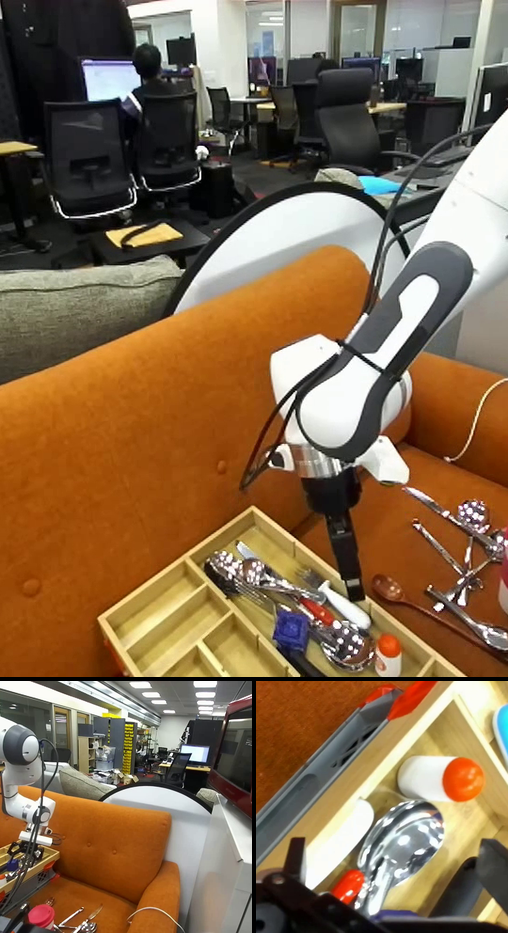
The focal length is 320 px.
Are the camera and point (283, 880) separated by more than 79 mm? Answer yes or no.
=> yes
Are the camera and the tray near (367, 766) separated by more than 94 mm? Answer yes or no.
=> yes
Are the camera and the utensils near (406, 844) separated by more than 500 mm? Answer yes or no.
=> no
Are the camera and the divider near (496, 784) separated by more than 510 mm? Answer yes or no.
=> no
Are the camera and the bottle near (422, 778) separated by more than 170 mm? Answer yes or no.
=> yes
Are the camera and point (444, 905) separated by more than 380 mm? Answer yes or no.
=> no
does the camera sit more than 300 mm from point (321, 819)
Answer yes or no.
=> no
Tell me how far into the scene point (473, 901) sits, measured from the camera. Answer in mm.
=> 261
